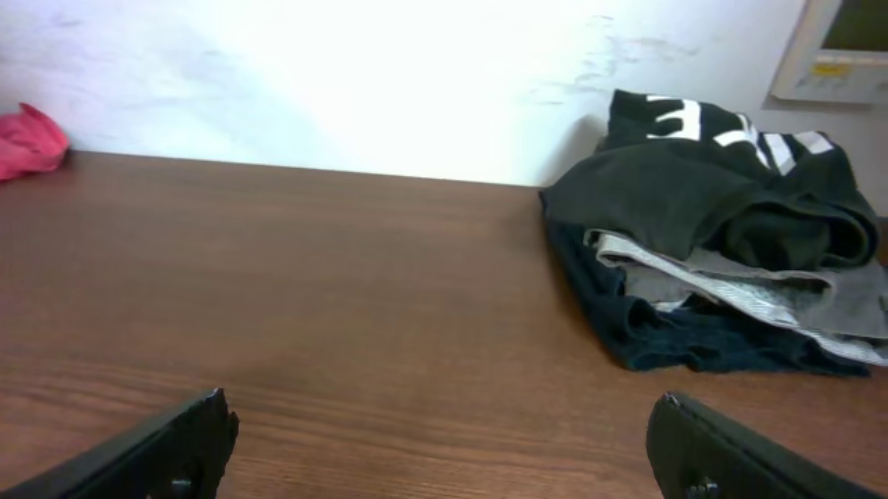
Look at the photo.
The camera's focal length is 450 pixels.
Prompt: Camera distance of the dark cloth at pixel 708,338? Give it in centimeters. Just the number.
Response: 33.7

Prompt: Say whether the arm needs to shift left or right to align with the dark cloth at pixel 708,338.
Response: right

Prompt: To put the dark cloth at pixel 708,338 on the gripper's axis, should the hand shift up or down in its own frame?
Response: down

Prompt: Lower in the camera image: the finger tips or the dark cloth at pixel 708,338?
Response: the finger tips

